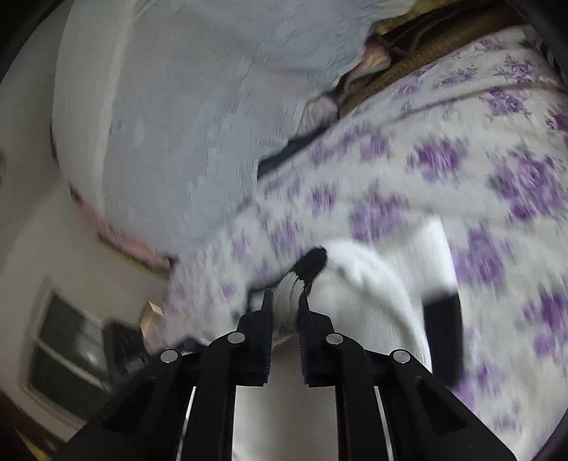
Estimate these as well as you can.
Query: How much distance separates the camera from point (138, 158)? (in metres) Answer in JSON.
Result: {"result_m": 0.590}
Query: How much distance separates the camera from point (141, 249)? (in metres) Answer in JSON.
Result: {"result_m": 1.433}
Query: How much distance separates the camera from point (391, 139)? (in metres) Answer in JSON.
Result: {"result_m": 0.191}
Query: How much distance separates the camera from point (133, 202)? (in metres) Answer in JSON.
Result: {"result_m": 0.766}
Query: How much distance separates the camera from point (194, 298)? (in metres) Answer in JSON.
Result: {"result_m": 0.592}
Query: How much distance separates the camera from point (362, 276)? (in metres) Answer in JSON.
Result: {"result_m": 0.137}
